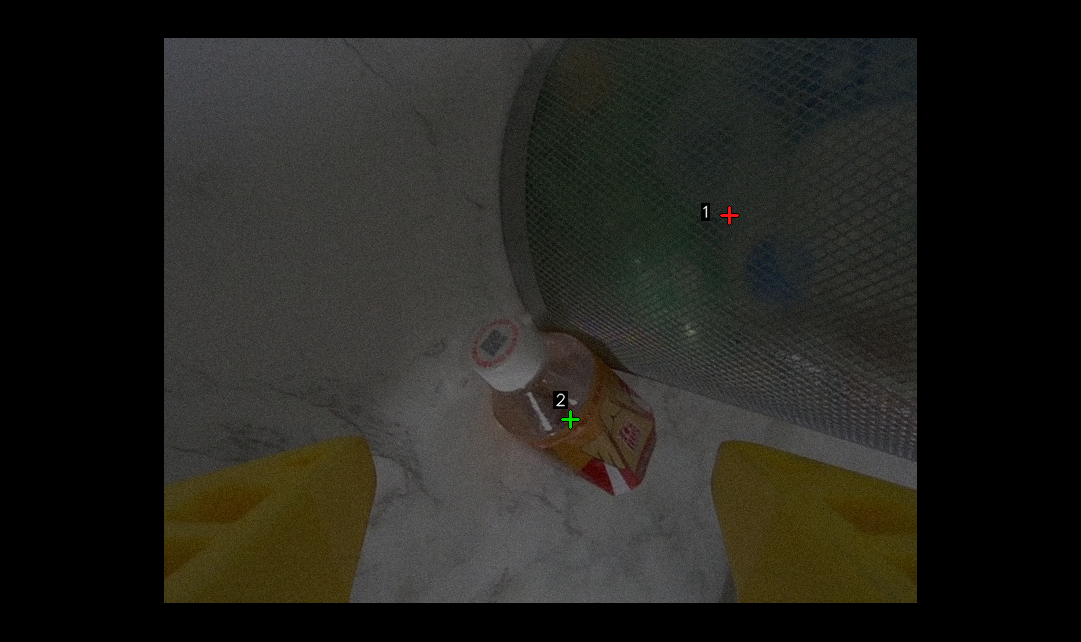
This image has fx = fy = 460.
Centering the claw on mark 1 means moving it 0.062 m right and 0.027 m up.
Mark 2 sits 0.116 m from the gripper's fingertips.
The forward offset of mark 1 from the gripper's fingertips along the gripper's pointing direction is 0.085 m.
